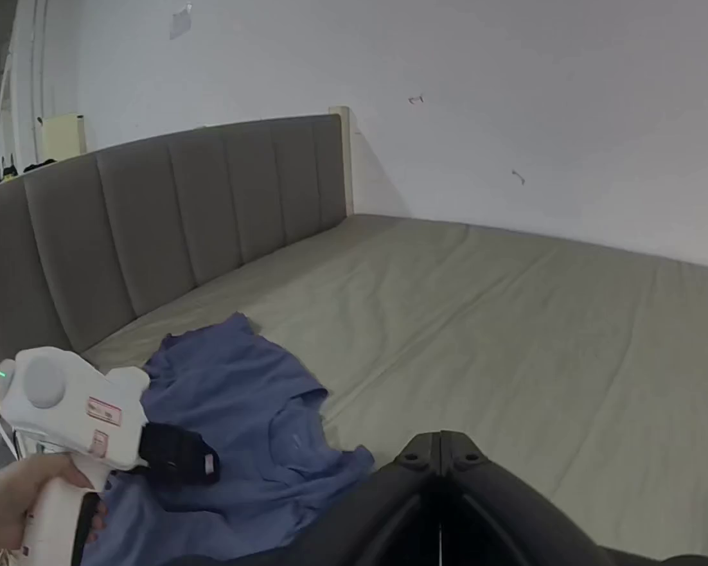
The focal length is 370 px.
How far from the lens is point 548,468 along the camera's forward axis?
1.008 feet

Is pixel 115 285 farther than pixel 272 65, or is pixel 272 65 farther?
pixel 272 65

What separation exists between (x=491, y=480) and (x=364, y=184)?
1.252 meters

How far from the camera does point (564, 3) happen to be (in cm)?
66.6

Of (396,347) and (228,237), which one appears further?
(228,237)

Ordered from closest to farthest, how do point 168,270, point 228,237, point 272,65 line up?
point 168,270 < point 228,237 < point 272,65

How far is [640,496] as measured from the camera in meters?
0.241

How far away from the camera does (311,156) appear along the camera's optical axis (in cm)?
107.0

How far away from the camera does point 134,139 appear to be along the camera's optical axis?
2.185 m

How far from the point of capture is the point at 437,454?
9.0cm

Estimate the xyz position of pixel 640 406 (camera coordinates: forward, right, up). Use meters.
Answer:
(0.343, 0.354, -0.161)

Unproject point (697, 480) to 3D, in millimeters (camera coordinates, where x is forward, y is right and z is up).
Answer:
(226, 350, -218)

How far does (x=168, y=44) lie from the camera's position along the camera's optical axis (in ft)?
5.404

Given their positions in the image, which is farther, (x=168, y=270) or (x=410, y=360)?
(x=168, y=270)

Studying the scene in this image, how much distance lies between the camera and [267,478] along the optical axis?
13.63 inches

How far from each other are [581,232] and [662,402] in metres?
0.680

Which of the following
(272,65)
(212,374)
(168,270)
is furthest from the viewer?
(272,65)

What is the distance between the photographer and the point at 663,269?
68.2cm

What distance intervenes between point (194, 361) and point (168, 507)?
0.263m

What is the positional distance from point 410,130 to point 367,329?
0.758 m

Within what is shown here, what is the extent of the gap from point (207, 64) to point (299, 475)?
6.020 ft

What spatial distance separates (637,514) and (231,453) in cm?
43.4

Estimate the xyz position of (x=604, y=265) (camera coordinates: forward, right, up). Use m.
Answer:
(0.731, 0.594, 0.046)
